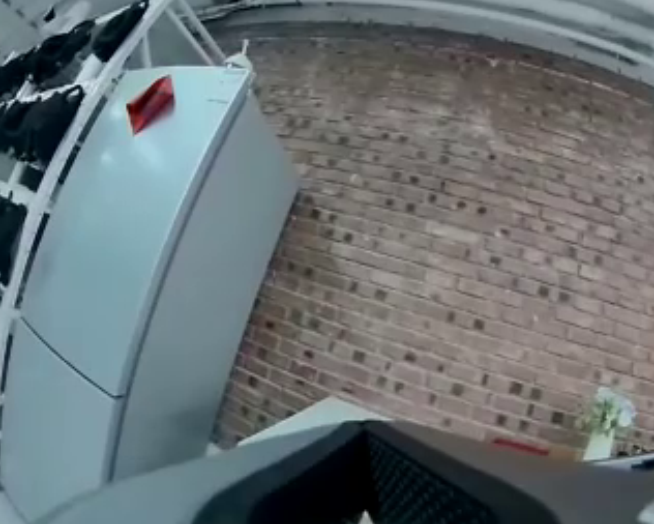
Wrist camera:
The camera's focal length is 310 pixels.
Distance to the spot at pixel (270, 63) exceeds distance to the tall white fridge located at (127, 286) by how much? 0.900 m
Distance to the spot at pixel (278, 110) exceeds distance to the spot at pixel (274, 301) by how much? 0.237 m
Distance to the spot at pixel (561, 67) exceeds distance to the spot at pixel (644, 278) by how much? 0.282 m
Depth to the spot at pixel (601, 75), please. 1.047 m
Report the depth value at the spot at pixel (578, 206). 0.967 m
